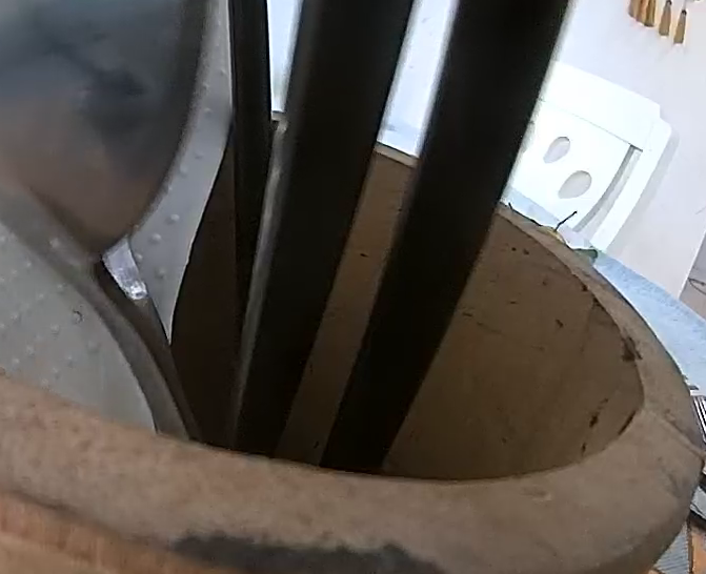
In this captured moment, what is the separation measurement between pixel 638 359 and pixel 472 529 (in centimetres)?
4.2

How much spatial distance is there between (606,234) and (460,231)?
2.331 ft

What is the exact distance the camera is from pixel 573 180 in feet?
2.52

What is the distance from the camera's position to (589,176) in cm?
74.8

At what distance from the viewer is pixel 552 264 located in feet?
0.29

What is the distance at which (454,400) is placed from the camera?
0.327 feet

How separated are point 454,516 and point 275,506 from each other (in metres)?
0.01

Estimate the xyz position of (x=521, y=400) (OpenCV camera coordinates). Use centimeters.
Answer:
(2.4, 1.5, 8.9)

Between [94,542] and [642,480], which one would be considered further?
[642,480]

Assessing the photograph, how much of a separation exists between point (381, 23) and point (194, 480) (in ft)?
0.12

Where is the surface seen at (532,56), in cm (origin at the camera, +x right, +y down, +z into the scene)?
(1.5, -1.9, 4.9)

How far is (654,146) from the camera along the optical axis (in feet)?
2.19

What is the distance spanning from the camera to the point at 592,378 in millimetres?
75

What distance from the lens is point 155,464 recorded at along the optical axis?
0.105 feet

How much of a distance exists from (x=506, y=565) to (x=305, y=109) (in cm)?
3.7

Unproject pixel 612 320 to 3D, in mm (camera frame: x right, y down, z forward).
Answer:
(32, 2, 75)

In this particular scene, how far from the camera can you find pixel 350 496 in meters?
0.04

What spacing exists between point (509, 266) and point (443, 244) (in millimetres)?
38

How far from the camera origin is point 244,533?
0.03 m
